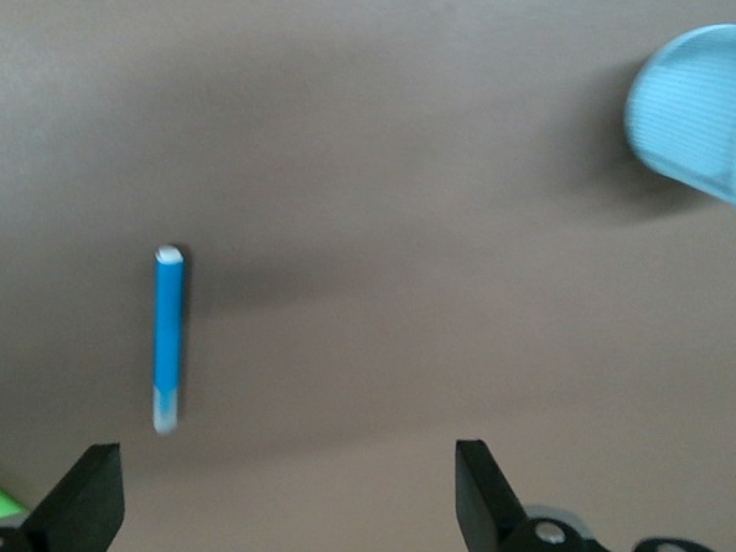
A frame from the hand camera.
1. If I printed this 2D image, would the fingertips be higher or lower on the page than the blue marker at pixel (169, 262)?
lower
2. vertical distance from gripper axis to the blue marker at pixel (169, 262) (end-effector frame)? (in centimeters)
3.0 up
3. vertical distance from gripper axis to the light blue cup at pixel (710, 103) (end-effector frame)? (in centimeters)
11.1 up
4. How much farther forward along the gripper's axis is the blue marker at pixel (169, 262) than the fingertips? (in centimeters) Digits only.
18.1
